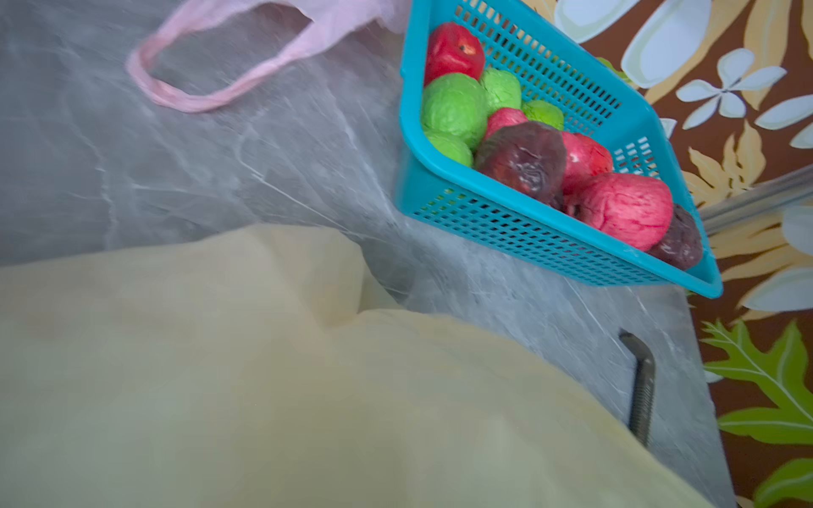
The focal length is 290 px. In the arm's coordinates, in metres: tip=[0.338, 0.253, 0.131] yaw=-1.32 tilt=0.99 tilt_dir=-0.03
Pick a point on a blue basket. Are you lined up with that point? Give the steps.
Blue basket: pixel (444, 194)
Spot straight below the gripper: (335, 411)
Gap right in the picture ~ 0.051 m
Gap up in the picture ~ 0.136 m
Picture right, in the arm's axes = (cos(yaw), sin(yaw)) = (cos(-1.32), sin(-1.32)) = (0.248, -0.969)
Picture up, in the arm's axes = (-sin(yaw), cos(yaw)) = (0.969, 0.248)
Move = gap right * picture right + gap up * picture up = 0.051 * (0.248, -0.969) + 0.136 * (0.969, 0.248) = (0.144, -0.016) m
Target = tip + move = (0.338, 0.253) + (0.144, -0.016) = (0.482, 0.237) m
Distance to move = sqrt(0.144**2 + (-0.016)**2) = 0.145 m
Lined up (within 0.02 m)? 0.145 >= 0.02, so no
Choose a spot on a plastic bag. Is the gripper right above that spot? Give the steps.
Plastic bag: pixel (337, 18)
Spot straight below the gripper: (335, 411)
Gap right in the picture ~ -0.046 m
Gap up in the picture ~ 0.248 m
Picture right, in the arm's axes = (cos(yaw), sin(yaw)) = (cos(-1.32), sin(-1.32)) = (0.248, -0.969)
Picture up, in the arm's axes = (-sin(yaw), cos(yaw)) = (0.969, 0.248)
Move = gap right * picture right + gap up * picture up = -0.046 * (0.248, -0.969) + 0.248 * (0.969, 0.248) = (0.229, 0.106) m
Target = tip + move = (0.338, 0.253) + (0.229, 0.106) = (0.567, 0.359) m
Distance to move = sqrt(0.229**2 + 0.106**2) = 0.252 m
Lined up (within 0.02 m)? 0.252 >= 0.02, so no
